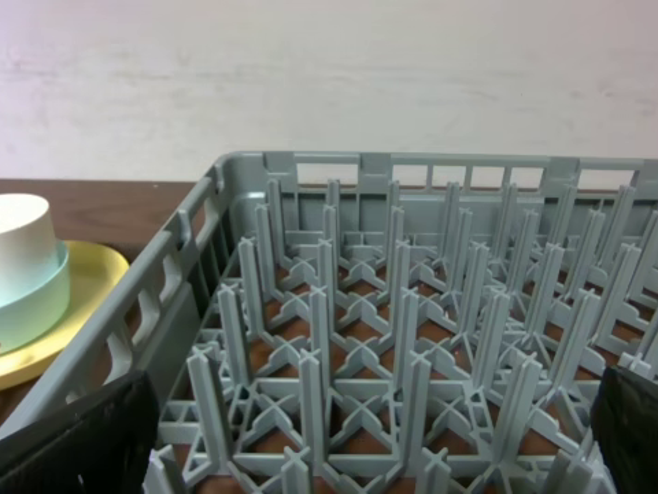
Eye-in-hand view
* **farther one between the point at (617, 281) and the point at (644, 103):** the point at (644, 103)
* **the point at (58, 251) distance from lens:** 14.7 in
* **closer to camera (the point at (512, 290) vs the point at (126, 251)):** the point at (512, 290)
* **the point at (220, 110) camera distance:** 22.5 in
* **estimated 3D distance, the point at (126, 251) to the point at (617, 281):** 17.7 in
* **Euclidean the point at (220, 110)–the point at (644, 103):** 21.0 in
